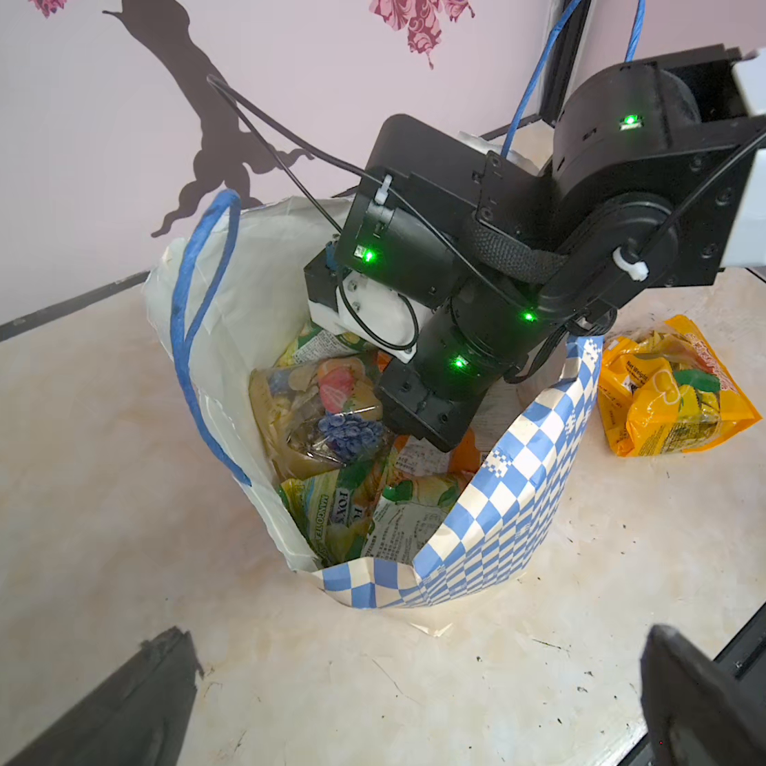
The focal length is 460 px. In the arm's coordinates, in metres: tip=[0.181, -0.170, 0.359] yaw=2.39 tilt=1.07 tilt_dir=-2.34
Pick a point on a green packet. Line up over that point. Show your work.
Green packet: at (329, 501)
Going straight down, the gripper lands at: (404, 713)
Gap right in the picture ≈ -0.061 m
Gap up in the picture ≈ 0.132 m
Picture right, in the arm's axes = (cos(yaw), sin(yaw)) = (cos(2.39), sin(2.39)) = (-0.731, 0.683)
Picture up, in the arm's axes = (-sin(yaw), cos(yaw)) = (-0.683, -0.731)
Move = gap right * picture right + gap up * picture up = -0.061 * (-0.731, 0.683) + 0.132 * (-0.683, -0.731) = (-0.046, -0.138) m
Target = tip + move = (0.181, -0.170) + (-0.046, -0.138) = (0.135, -0.308) m
Length of the move = sqrt((-0.046)^2 + (-0.138)^2) = 0.145 m
Lined up already (within 0.02 m)? 0.145 >= 0.02, so no
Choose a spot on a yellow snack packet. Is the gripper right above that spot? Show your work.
Yellow snack packet: at (674, 406)
Going straight down, the gripper lands at: (404, 713)
Gap right in the picture ≈ 0.264 m
Gap up in the picture ≈ 0.233 m
Picture right, in the arm's axes = (cos(yaw), sin(yaw)) = (cos(2.39), sin(2.39)) = (-0.731, 0.683)
Picture up, in the arm's axes = (-sin(yaw), cos(yaw)) = (-0.683, -0.731)
Move = gap right * picture right + gap up * picture up = 0.264 * (-0.731, 0.683) + 0.233 * (-0.683, -0.731) = (-0.352, 0.010) m
Target = tip + move = (0.181, -0.170) + (-0.352, 0.010) = (-0.171, -0.160) m
Length of the move = sqrt((-0.352)^2 + 0.010^2) = 0.352 m
Lined up (within 0.02 m)? 0.352 >= 0.02, so no
